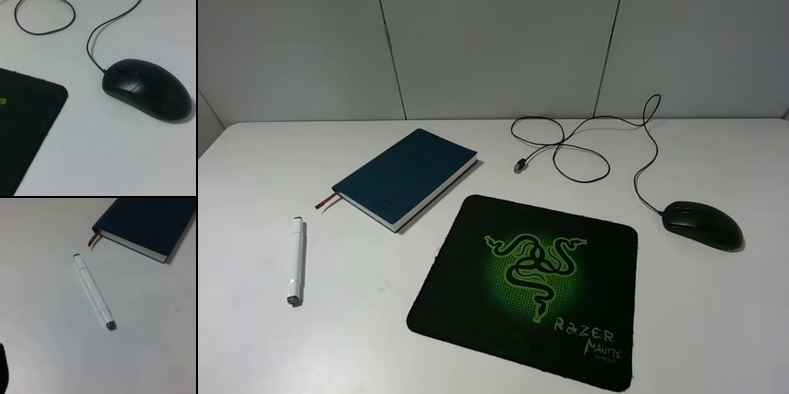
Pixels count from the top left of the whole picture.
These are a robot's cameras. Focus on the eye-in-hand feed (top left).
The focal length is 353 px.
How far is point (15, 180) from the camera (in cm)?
39.1
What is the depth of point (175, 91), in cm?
41.2
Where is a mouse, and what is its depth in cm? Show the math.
Location: (147, 89)
Edge pixels: (109, 67), (191, 109)
Size in the image = sqrt((191 - 109)^2 + (109 - 67)^2) = 92 px
Actual size: about 11.2 cm
Distance = focal length * actual size / size in the image = 353 * 11.2 / 92 = 43.0 cm
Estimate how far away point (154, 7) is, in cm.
55.1
